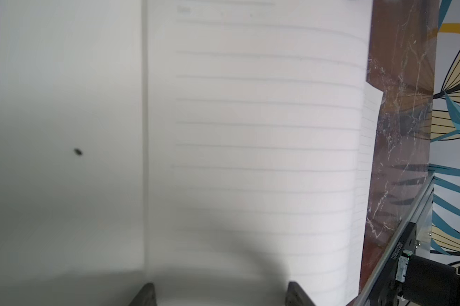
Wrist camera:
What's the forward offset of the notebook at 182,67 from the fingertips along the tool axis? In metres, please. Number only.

0.030

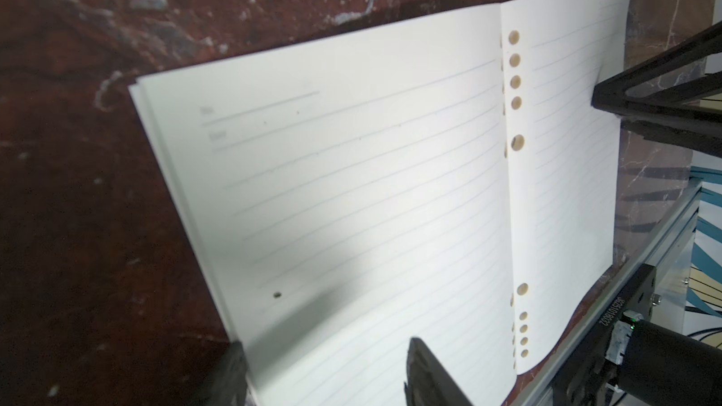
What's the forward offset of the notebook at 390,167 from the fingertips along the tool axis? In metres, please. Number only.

0.043

